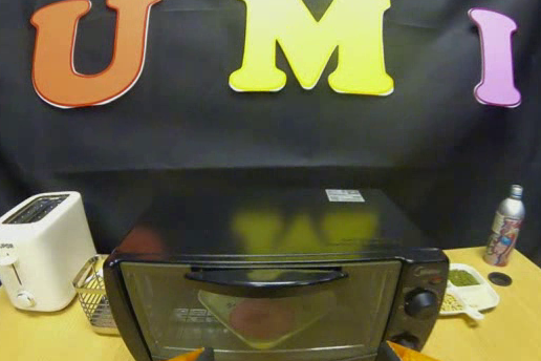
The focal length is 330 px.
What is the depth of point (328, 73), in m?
0.624
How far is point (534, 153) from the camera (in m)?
0.741
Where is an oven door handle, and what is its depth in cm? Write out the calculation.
Position in the image: (240, 281)
Endpoints: (194, 281), (332, 283)
Apparent size = √((332 − 194)² + (283 − 281)²) = 138 px
Real size ≈ 11.3 cm
Distance from the camera = focal length × real size / apparent size = 330 × 11.3 / 138 = 27.0 cm
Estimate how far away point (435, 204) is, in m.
0.743
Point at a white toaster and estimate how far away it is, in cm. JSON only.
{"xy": [39, 239], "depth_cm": 35.9}
